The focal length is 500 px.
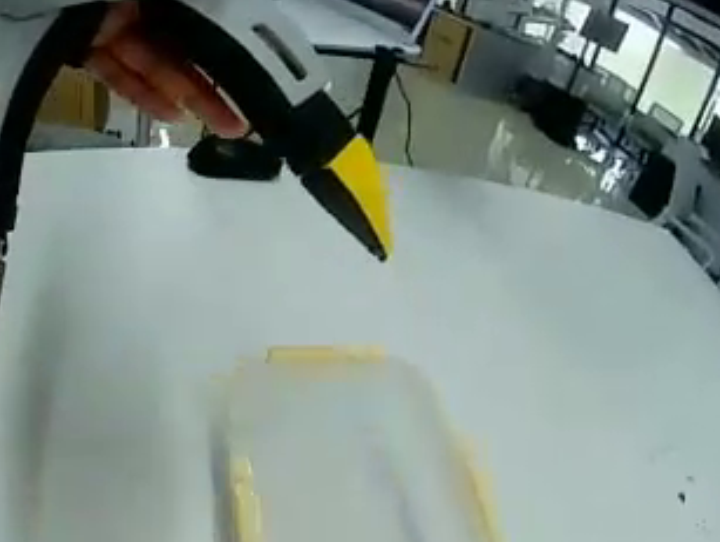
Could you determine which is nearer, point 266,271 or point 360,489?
point 360,489

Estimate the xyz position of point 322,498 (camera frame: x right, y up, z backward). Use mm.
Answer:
(-17, -129, -262)

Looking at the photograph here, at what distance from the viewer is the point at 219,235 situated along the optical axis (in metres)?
0.42

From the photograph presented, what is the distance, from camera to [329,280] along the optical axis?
1.370ft

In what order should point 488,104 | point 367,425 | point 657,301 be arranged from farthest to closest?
point 488,104 → point 657,301 → point 367,425

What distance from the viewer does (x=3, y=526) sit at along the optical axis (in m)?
0.18

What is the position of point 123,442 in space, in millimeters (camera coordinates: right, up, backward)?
(-132, -97, -244)

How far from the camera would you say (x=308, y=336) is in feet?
1.18

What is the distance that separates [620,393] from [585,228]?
1.187 ft

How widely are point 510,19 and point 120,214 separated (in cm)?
552.5

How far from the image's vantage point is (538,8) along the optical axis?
4643 millimetres

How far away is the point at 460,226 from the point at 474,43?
4.46 m

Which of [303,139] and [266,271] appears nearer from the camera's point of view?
[303,139]

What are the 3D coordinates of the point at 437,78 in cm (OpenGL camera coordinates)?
(83.6, 188.7, -460.6)

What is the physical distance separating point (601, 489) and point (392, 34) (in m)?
0.57

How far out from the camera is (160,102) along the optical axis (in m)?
0.20

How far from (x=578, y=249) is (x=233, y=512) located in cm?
58.7

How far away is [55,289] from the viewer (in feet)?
1.04

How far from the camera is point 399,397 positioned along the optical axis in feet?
1.12

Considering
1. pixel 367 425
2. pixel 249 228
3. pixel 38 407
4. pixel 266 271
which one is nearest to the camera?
pixel 38 407

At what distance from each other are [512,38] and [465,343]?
4.92 metres

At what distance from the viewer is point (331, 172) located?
0.604 ft

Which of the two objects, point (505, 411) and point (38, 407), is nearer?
point (38, 407)
